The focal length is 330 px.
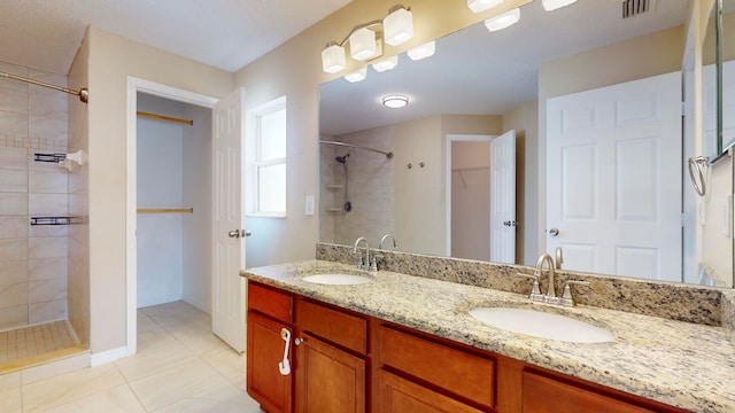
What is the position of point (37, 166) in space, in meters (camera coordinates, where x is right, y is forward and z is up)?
(-3.01, 3.03, 0.36)

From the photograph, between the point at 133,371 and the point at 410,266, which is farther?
the point at 133,371

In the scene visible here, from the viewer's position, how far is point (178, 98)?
2.73 m

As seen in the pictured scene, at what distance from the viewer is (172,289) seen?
382cm

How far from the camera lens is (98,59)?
2.31 metres

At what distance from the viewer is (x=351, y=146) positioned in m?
2.11

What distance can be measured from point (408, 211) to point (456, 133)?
48cm

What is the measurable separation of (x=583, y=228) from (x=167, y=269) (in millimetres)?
4035

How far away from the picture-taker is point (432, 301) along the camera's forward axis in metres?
1.21

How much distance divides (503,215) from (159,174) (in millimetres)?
3661

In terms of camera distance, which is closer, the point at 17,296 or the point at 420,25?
the point at 420,25

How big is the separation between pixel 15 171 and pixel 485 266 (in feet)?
13.0

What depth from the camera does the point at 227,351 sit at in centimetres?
258

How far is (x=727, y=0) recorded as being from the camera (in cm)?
90

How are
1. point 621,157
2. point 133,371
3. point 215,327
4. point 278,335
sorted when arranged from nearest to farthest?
1. point 621,157
2. point 278,335
3. point 133,371
4. point 215,327

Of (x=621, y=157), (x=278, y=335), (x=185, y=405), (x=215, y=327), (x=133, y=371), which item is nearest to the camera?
(x=621, y=157)

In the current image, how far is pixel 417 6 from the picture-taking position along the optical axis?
66.9 inches

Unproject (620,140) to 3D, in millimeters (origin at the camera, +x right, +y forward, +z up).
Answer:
(882, 1157, 230)

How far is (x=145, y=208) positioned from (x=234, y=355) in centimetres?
206

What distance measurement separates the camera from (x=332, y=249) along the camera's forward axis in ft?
6.97

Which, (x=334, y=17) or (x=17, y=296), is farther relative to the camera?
(x=17, y=296)

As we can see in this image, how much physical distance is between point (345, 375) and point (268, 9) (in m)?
2.10

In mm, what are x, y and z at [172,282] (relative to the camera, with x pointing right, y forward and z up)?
(-2238, 3820, -878)
